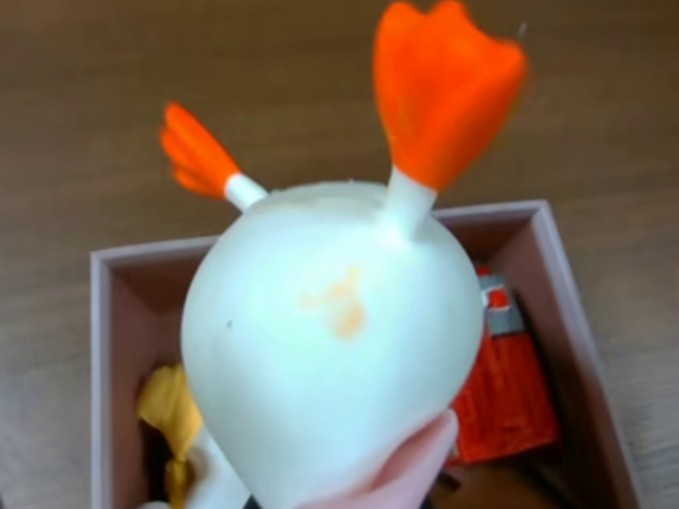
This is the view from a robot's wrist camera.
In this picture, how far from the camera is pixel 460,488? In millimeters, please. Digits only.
233
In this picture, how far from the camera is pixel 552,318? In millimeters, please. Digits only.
231
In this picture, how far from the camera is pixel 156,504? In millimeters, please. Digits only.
213
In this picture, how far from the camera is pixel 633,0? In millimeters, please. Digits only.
405
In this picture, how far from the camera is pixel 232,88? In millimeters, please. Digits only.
353
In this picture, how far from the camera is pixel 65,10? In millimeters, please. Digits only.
368
